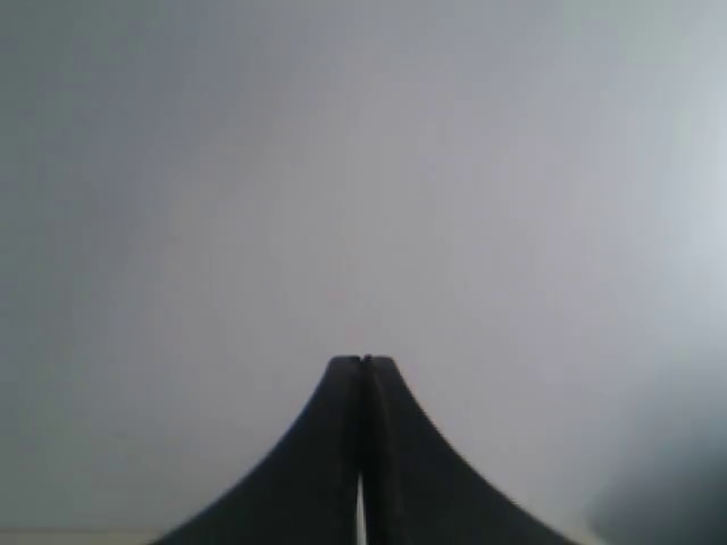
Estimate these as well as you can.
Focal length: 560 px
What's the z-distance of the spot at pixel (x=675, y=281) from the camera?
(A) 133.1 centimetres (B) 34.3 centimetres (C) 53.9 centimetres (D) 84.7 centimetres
D
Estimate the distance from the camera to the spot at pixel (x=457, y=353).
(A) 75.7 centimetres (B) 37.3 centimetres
A
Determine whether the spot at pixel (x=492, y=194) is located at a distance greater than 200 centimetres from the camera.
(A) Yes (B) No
B
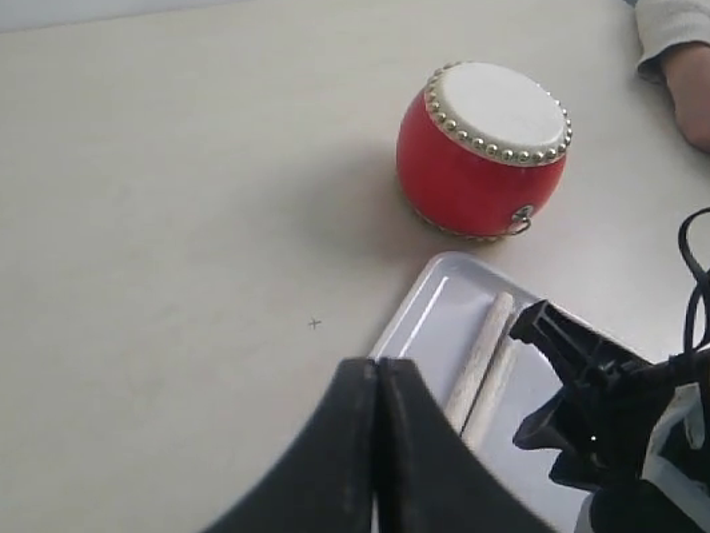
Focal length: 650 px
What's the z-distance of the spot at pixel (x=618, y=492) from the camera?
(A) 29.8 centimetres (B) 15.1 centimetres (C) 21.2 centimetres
A
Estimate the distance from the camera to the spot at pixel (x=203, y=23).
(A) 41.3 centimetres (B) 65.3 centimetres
B
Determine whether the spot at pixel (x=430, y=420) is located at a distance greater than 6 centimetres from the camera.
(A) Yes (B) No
A
